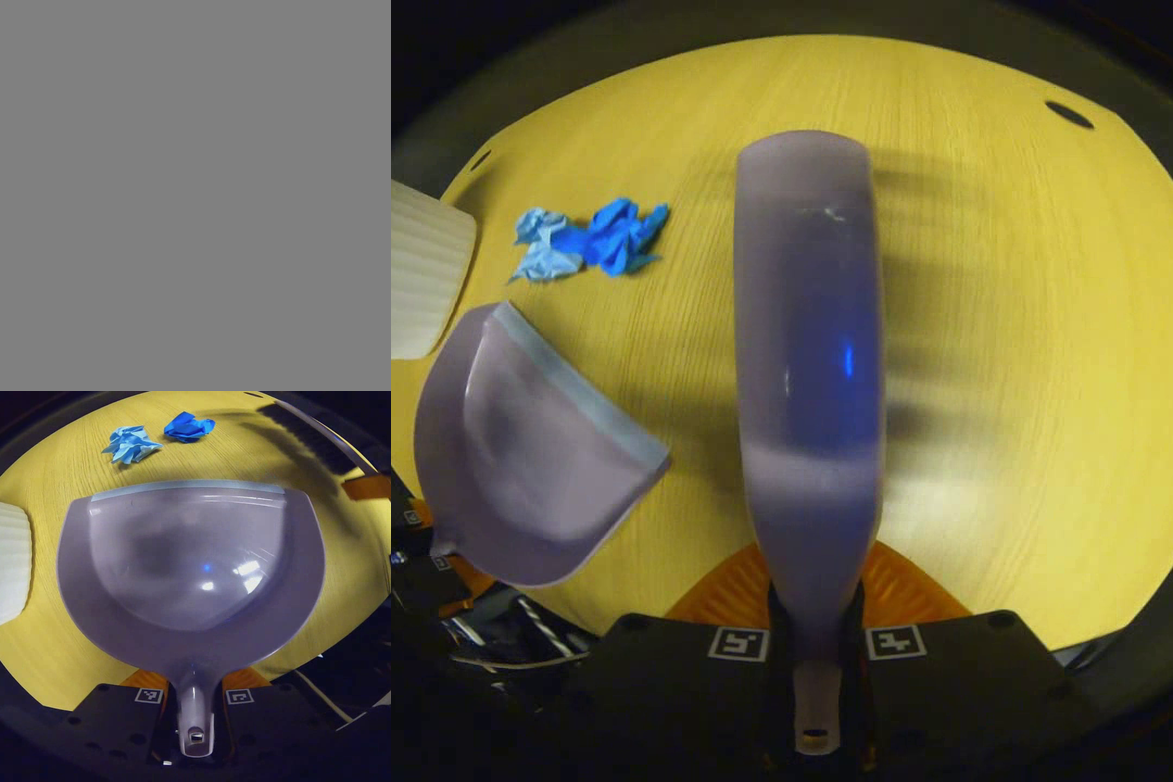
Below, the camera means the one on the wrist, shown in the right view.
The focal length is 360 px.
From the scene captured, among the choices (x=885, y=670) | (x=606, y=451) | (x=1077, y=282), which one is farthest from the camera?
(x=606, y=451)

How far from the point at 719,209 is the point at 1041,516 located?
0.827ft

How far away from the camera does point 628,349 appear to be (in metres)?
0.187

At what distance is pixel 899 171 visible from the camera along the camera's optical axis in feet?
0.500

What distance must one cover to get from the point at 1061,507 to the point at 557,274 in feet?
1.116

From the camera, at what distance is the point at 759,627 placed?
0.075 metres

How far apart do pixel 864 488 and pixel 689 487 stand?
4.87 inches

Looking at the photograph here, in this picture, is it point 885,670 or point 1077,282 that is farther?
point 1077,282

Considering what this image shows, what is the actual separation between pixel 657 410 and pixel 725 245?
0.106 m

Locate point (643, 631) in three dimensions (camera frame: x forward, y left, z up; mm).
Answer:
(63, 35, -65)

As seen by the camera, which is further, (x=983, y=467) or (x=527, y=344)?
(x=527, y=344)

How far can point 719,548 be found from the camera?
0.178m

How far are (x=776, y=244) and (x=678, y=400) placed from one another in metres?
0.123

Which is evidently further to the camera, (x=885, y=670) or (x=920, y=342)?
(x=920, y=342)

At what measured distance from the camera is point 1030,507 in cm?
13.9

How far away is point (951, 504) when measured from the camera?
149 mm

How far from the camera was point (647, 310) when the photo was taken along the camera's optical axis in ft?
0.603

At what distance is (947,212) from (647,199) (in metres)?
0.175

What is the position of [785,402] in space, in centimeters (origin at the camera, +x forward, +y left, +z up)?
(8.1, -0.1, -0.3)

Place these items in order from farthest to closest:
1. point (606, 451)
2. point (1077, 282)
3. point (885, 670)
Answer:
point (606, 451) > point (1077, 282) > point (885, 670)

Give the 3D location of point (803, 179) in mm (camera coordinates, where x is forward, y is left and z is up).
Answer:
(75, -5, 60)

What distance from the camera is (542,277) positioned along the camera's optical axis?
0.197 meters

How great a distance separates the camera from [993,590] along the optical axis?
0.465ft
